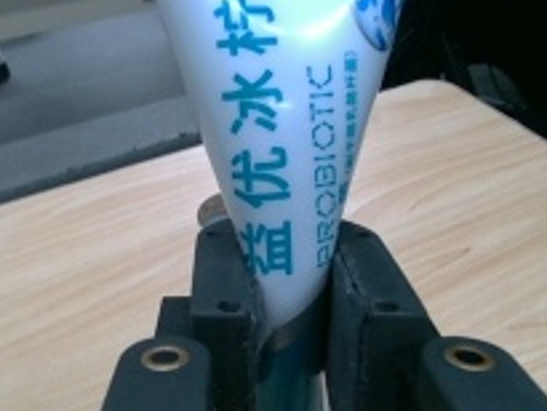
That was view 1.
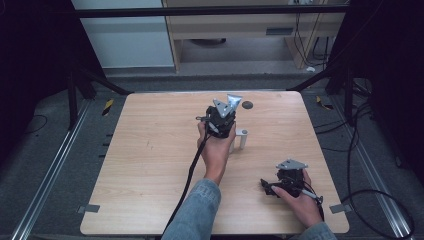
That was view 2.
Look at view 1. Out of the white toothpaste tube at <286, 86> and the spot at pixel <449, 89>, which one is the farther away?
the spot at pixel <449, 89>

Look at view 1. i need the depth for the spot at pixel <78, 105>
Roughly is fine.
approximately 1620 mm

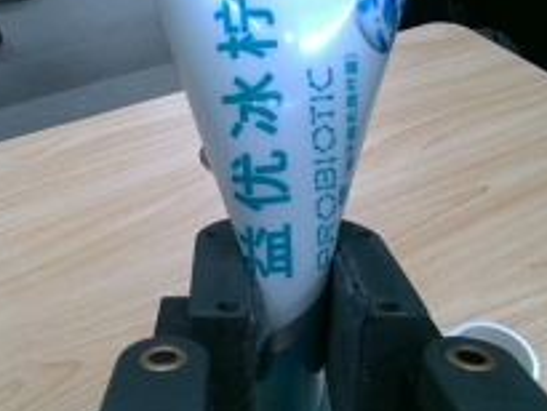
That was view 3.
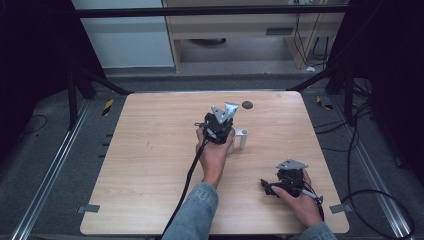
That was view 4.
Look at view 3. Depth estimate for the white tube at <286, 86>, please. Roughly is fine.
approximately 78 mm

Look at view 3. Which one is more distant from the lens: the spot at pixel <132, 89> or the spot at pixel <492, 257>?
the spot at pixel <132, 89>

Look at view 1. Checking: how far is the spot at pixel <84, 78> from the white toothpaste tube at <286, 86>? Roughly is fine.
approximately 1798 mm

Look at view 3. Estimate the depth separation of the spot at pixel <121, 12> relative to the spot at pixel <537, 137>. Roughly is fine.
approximately 1473 mm

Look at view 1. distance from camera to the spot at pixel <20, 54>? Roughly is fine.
approximately 1859 mm

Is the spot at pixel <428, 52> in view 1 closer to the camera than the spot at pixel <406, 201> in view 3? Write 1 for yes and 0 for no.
0

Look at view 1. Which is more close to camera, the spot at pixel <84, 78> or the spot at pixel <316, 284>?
the spot at pixel <316, 284>

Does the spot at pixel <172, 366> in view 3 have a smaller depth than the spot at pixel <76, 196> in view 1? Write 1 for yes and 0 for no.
1

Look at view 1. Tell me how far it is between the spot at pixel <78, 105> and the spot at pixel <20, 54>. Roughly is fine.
approximately 423 mm

